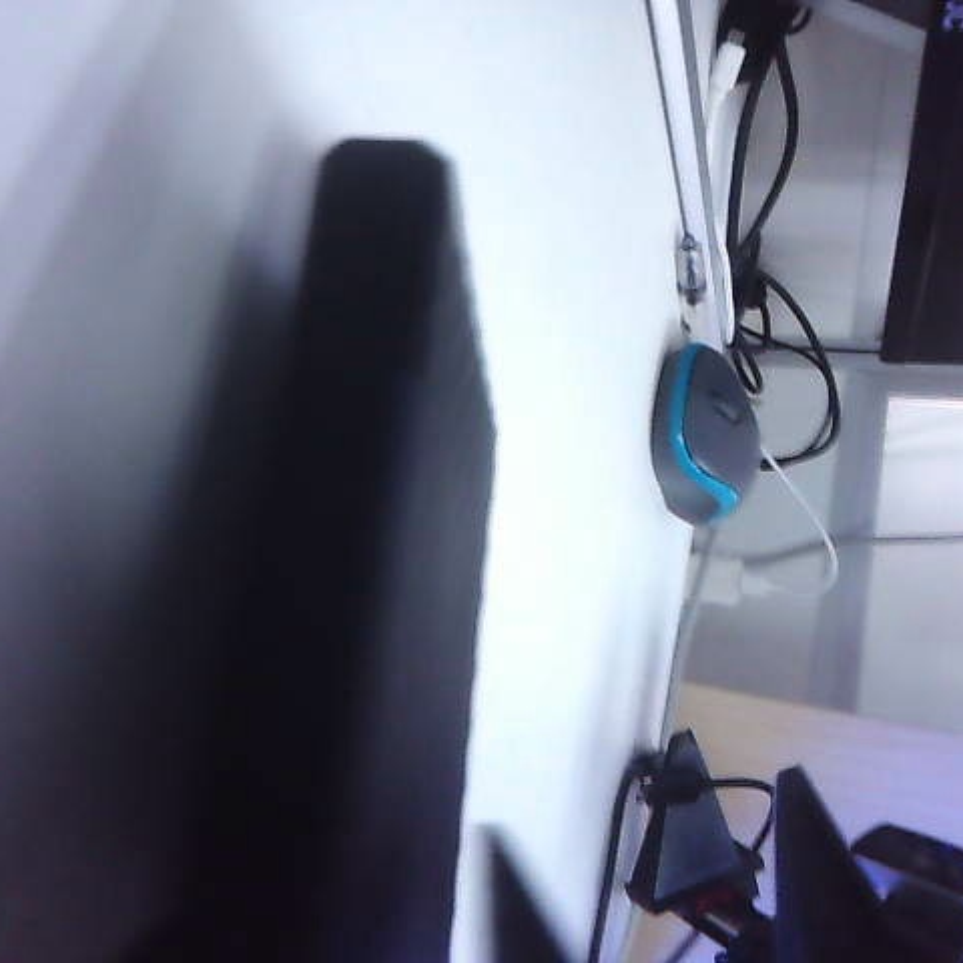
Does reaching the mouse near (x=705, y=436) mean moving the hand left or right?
right
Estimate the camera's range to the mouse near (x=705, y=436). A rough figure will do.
40 cm
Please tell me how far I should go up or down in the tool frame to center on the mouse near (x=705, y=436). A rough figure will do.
10 cm down
